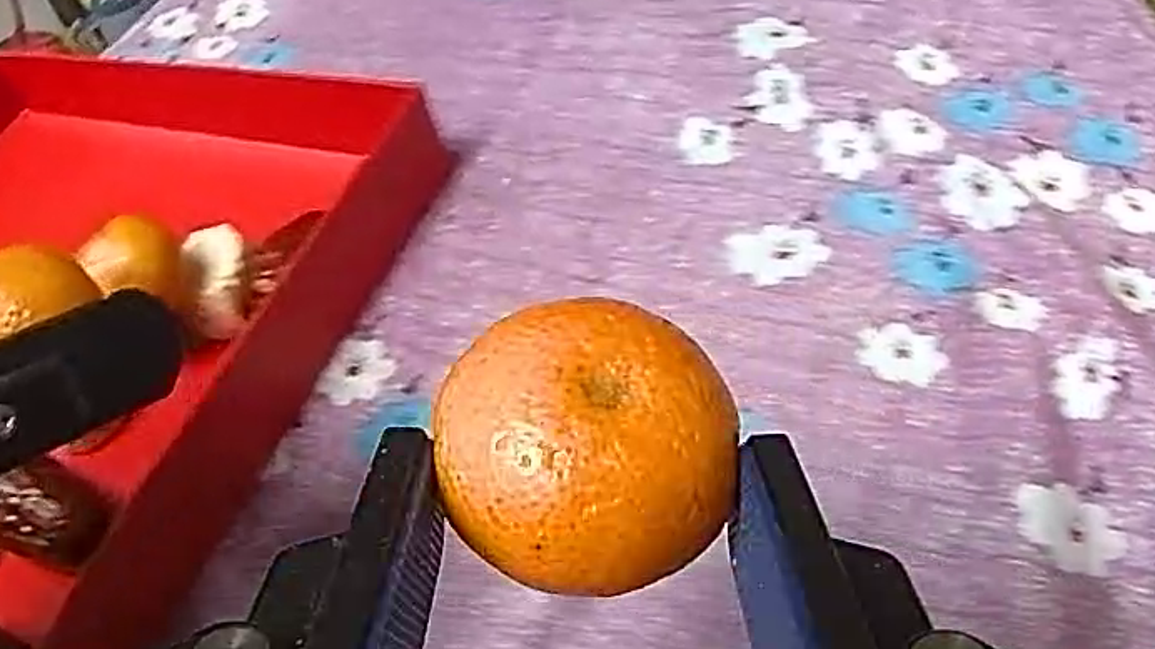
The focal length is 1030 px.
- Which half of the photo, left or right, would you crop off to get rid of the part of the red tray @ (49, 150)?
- left
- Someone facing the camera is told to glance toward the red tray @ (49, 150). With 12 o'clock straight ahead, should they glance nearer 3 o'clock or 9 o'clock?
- 3 o'clock
